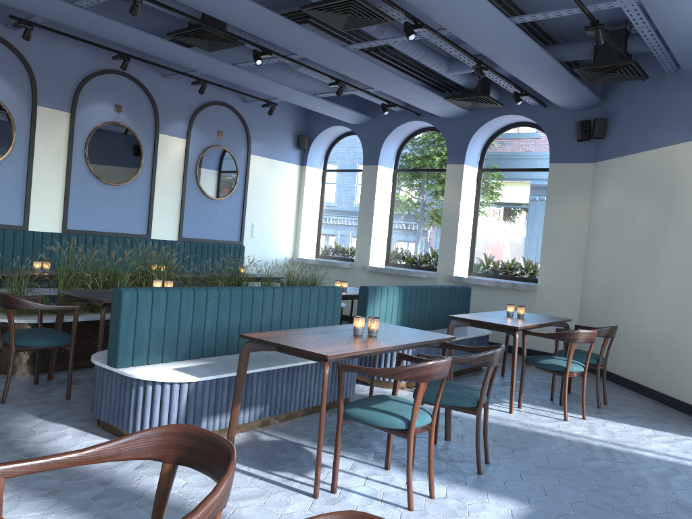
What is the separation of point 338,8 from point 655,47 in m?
3.08

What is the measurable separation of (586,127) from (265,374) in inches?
228

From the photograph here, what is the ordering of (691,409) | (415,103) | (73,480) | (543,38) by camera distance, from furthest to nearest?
1. (415,103)
2. (543,38)
3. (691,409)
4. (73,480)

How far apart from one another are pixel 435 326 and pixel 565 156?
318 centimetres

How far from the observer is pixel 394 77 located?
7408 mm

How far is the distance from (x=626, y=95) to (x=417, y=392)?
580cm

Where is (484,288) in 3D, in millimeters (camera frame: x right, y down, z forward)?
(2024, 421, 8776)

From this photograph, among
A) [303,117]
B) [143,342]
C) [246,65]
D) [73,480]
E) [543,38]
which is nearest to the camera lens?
[73,480]

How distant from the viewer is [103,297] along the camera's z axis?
4.71m

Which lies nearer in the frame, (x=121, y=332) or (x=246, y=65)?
(x=121, y=332)

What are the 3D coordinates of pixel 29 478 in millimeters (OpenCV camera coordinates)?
(-1638, 1131, 3100)

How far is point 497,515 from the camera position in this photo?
3.14 m

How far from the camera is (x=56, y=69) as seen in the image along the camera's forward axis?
24.4 ft

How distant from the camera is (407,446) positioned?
3.13 m

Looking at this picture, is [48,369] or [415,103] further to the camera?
[415,103]

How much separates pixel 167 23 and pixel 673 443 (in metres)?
7.15

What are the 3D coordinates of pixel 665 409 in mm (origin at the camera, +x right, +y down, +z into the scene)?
(3129, 1471, 5861)

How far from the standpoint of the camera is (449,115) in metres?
9.01

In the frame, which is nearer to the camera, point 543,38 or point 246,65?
point 543,38

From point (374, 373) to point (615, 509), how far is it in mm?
1611

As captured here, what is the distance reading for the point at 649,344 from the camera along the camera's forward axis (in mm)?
6436

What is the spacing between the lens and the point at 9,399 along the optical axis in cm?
438

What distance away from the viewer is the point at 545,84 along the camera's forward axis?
273 inches
